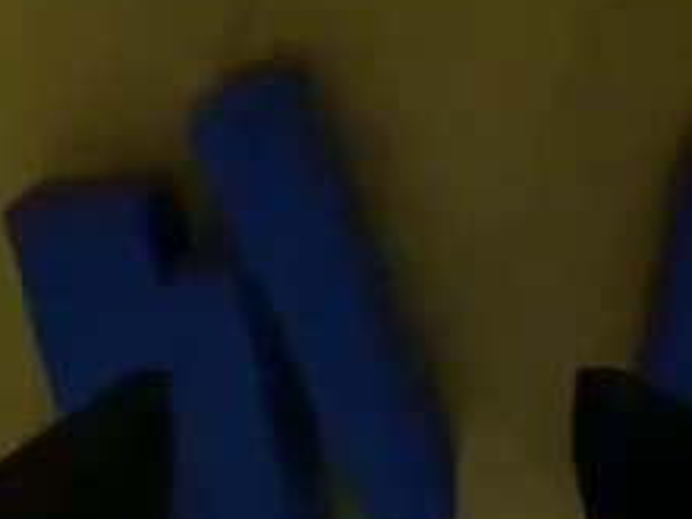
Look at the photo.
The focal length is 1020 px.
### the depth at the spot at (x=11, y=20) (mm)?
~174 mm

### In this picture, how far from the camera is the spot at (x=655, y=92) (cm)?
~16.5 cm

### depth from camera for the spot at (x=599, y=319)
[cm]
~18.2 cm

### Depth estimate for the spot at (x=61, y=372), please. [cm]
~17.6 cm

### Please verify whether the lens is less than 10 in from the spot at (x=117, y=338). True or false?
true

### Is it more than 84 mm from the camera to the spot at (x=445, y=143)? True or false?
true

